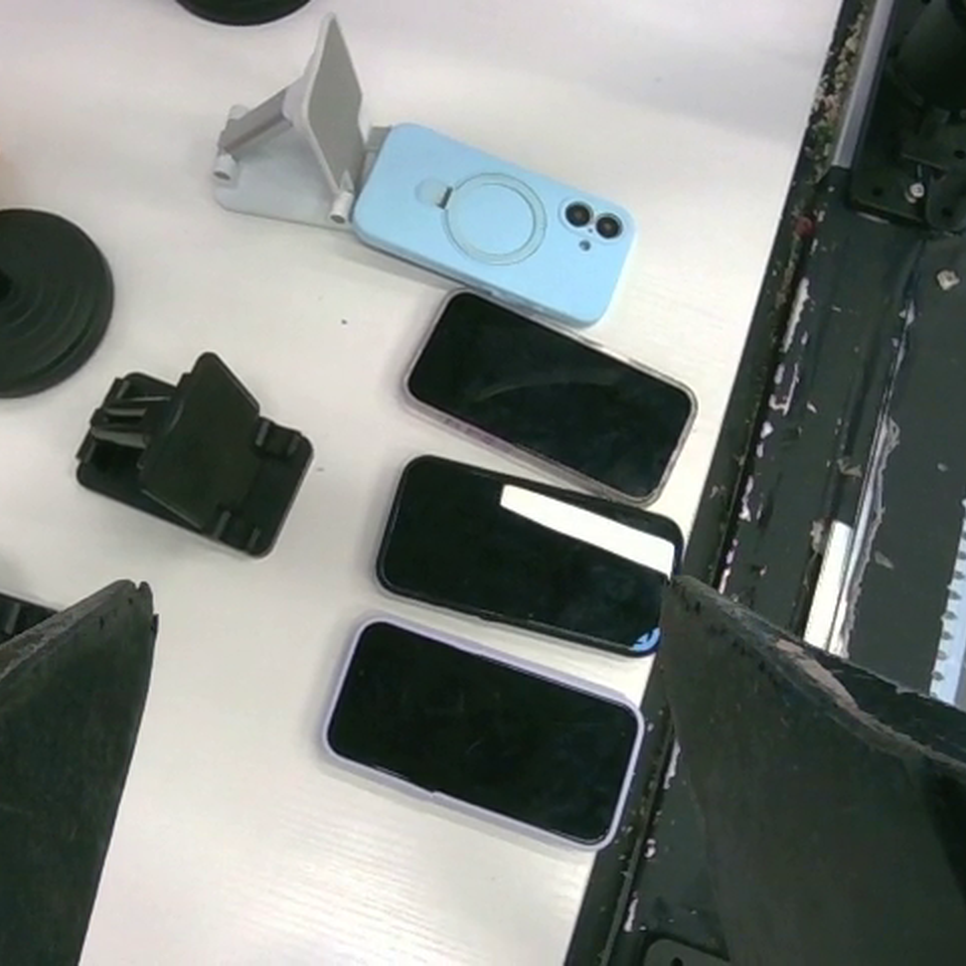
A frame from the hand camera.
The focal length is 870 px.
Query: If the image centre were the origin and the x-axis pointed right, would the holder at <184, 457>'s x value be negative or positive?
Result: negative
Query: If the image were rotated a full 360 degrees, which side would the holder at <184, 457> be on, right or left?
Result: left
